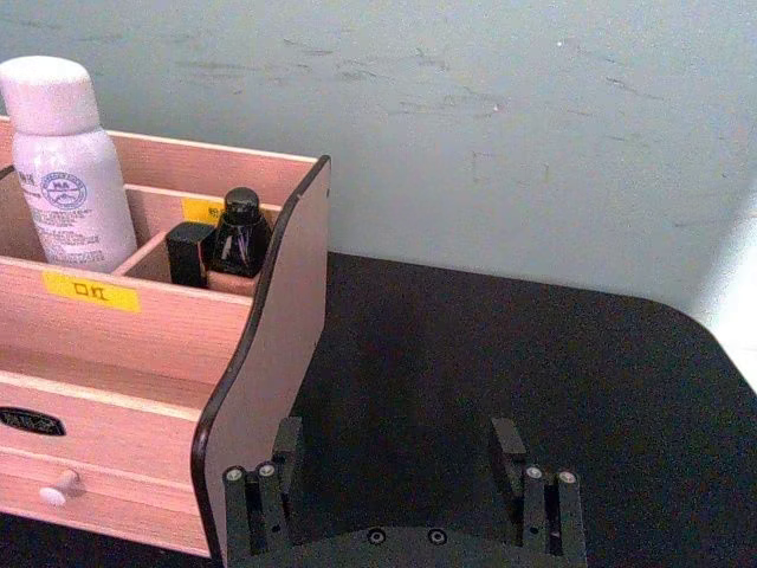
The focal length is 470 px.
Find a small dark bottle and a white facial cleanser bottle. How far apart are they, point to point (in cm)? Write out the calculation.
Small dark bottle: at (243, 233), depth ~ 22.7 cm
White facial cleanser bottle: at (64, 153), depth ~ 21.2 cm
Offset in the image plane ~ 8.6 cm
Depth offset = 22.7 - 21.2 = 1.5 cm
Straight-line distance = sqrt(offset in the image plane**2 + depth offset**2) = sqrt(8.6**2 + 1.5**2) = 8.7 cm
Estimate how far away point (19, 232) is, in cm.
26.6
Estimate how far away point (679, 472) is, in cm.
28.8
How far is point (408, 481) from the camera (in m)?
0.265
